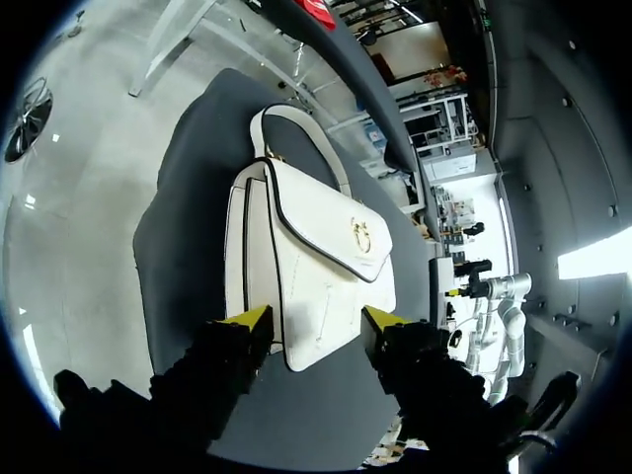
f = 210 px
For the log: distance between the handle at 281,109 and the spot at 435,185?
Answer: 217.4 inches
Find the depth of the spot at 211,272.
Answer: 5.3 inches
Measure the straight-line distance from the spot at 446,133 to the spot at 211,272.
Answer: 178.3 inches
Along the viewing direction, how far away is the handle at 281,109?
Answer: 8.1 inches
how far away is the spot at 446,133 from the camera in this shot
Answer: 125.3 inches
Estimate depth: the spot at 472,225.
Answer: 172.7 inches
